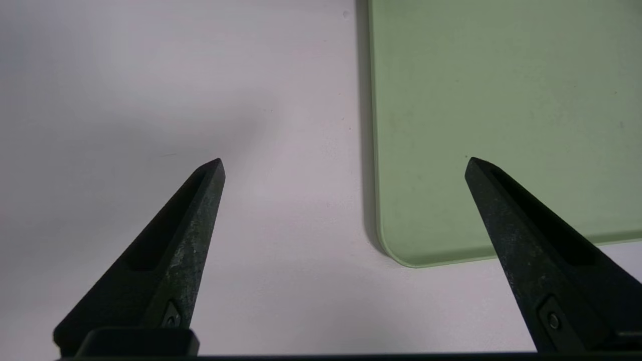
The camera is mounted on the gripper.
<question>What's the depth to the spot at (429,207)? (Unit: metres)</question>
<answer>Around 0.265 metres.</answer>
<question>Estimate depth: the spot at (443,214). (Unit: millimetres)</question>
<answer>It's roughly 268 millimetres from the lens.</answer>
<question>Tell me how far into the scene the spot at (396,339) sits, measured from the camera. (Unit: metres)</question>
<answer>It's roughly 0.260 metres from the lens.</answer>
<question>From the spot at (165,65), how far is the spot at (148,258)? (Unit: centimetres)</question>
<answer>They're about 18.4 centimetres apart.</answer>
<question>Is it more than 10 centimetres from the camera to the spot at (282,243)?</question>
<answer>Yes</answer>
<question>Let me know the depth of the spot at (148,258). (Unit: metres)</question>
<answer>The camera is 0.077 metres from the spot at (148,258).</answer>
